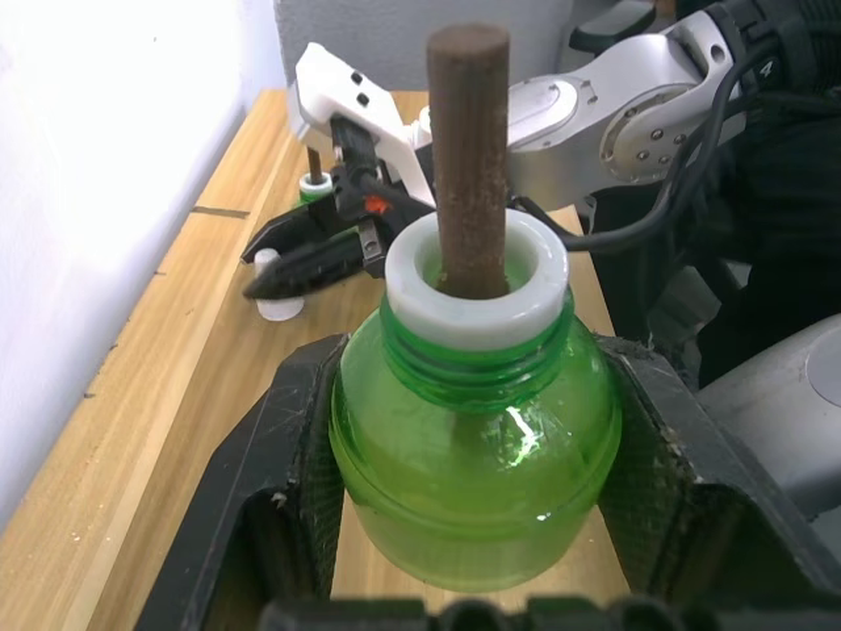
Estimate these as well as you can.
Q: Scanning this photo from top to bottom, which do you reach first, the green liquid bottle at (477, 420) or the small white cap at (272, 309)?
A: The small white cap
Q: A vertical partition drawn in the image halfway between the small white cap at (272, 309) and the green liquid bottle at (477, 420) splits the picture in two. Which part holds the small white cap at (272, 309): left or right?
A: Left
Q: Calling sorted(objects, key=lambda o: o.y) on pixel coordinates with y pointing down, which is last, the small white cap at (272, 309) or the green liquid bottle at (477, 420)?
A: The green liquid bottle
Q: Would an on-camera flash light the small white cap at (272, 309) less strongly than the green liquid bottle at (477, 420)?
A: Yes
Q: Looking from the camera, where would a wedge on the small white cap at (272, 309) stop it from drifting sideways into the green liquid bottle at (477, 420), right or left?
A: Right
